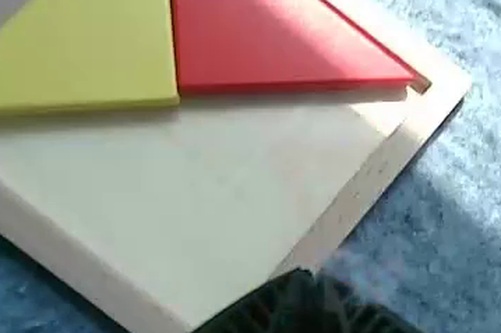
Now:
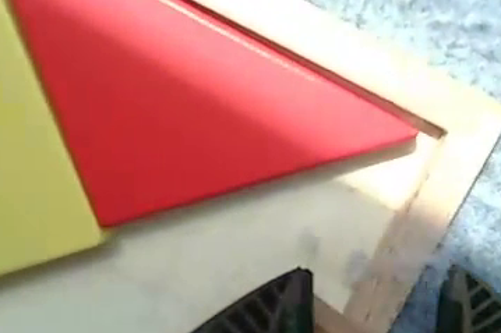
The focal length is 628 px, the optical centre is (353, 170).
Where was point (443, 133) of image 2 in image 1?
[427, 85]
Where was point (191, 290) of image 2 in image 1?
[223, 164]
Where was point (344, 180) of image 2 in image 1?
[353, 107]
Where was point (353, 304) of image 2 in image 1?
[346, 188]
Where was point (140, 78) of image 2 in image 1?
[240, 2]
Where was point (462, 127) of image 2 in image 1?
[442, 80]
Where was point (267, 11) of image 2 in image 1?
out of view
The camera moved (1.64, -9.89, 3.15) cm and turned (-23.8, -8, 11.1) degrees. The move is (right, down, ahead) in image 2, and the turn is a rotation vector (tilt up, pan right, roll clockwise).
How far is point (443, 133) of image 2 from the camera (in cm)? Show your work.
In image 1: (427, 85)
Lens distortion: small
With the camera's turn undone = (427, 85) rotated by (23.8, 8, -11.1) degrees = (489, -247)
Disparity in y = -247 − 133 = -380 px
Pixels from centre = -247 − 170 = -417 px
Depth = (focal length × move down − pixels from centre × move ahead) / disparity = (628 × (-9.89) − (-417) × 3.15) / (-380) = (-6210.92 − (-1313.55)) / (-380) = -4897.37 / (-380) = 12.9 cm
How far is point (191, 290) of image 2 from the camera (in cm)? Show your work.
In image 1: (223, 164)
Lens distortion: small
With the camera's turn undone = (223, 164) rotated by (23.8, 8, -11.1) degrees = (280, -90)
Disparity in y = -90 − 290 = -380 px
Pixels from centre = -90 − 170 = -260 px
Depth = (focal length × move down − pixels from centre × move ahead) / disparity = (628 × (-9.89) − (-260) × 3.15) / (-380) = (-6210.92 − (-819)) / (-380) = -5391.92 / (-380) = 14.2 cm
